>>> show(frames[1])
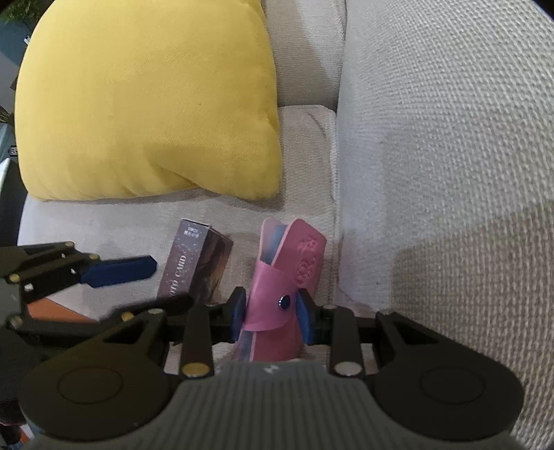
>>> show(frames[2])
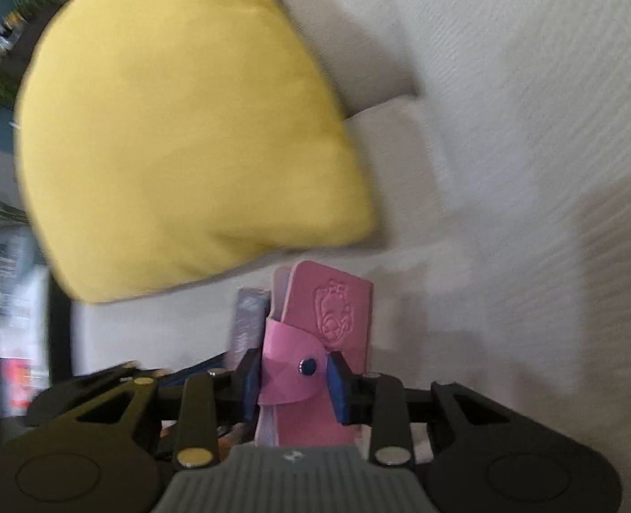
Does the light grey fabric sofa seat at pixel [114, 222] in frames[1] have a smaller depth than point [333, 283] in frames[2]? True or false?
False

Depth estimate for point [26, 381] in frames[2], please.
Approximately 0.692 m

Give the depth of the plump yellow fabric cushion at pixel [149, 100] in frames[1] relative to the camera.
Approximately 0.168 m

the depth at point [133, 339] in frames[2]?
Approximately 0.367 m

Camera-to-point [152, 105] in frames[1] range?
Approximately 0.169 m

